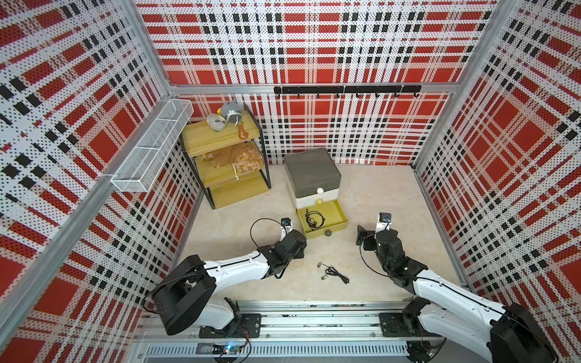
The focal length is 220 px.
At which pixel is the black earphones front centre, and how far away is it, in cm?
(330, 270), 86.7 cm
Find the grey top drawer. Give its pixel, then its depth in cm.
(311, 171), 92.6 cm
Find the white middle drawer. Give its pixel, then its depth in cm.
(307, 199), 92.9 cm
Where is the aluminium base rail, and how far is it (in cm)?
(319, 329), 75.1 cm
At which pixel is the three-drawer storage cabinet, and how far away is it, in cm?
(314, 179), 89.4 cm
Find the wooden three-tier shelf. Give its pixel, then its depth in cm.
(227, 152), 91.3 cm
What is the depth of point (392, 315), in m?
0.76
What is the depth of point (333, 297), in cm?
82.1
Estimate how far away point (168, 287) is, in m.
0.45
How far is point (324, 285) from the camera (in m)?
0.84
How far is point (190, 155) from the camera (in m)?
0.80
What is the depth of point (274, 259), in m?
0.65
